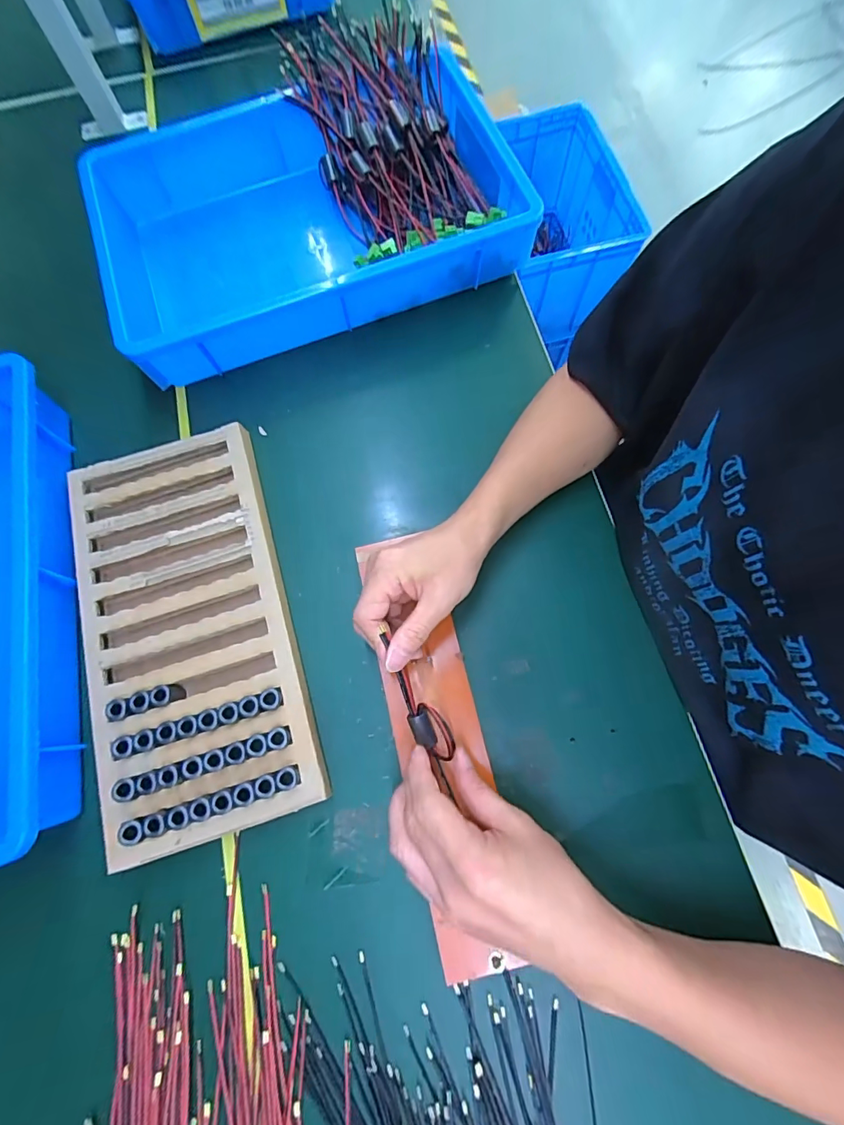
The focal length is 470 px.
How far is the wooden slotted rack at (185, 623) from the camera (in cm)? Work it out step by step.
Edge pixels: (127, 455), (214, 841)
Physical size ~ 35.7 cm
Size in the image = sqrt((214 - 127)**2 + (841 - 455)**2) = 396 px
Distance from the camera = focal length * physical size / size in the image = 470 * 35.7 / 396 = 42.4 cm
